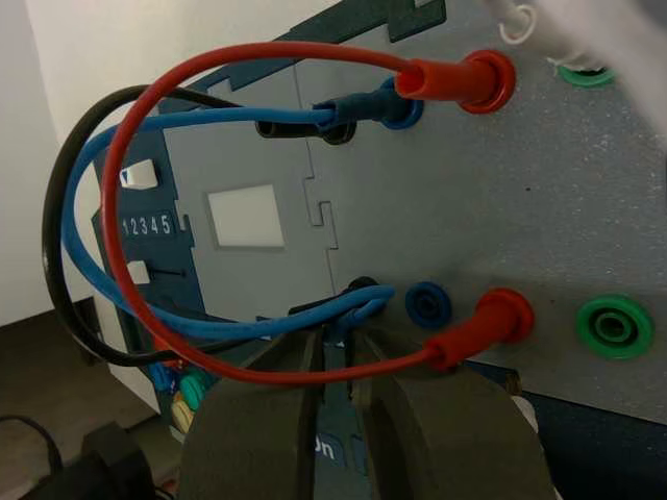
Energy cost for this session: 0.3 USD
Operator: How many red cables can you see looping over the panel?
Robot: Just one
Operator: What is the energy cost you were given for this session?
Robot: 0.3 USD
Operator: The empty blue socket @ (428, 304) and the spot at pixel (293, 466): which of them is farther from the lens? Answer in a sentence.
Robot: Checking the empty blue socket @ (428, 304) against the spot at pixel (293, 466), the farther from the camera turns out to be the empty blue socket @ (428, 304).
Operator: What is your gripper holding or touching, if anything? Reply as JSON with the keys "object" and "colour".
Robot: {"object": "cable plug", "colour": "blue"}
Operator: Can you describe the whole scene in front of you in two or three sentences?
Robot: My wrist camera looks down on a grey and dark blue panel fitted with coloured sockets, a pale rectangular window and white sliders beside a row of numbers. Red, blue and black cables loop out to the left of the panel. My dark gripper fingers reach in from the bottom of the view.
